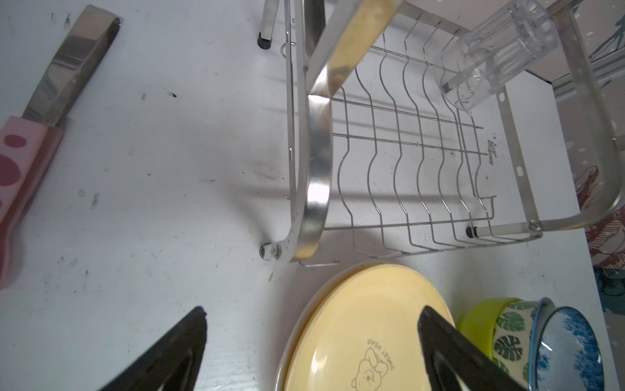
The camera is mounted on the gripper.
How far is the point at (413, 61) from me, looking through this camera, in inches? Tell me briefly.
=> Estimated at 13.8 inches.
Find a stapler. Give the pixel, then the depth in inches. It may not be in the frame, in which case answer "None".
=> None
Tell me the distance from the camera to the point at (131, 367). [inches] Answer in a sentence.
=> The point at (131, 367) sits about 2.5 inches away.
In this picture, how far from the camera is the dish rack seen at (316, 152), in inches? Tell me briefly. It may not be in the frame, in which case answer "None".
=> Roughly 3.8 inches from the viewpoint.
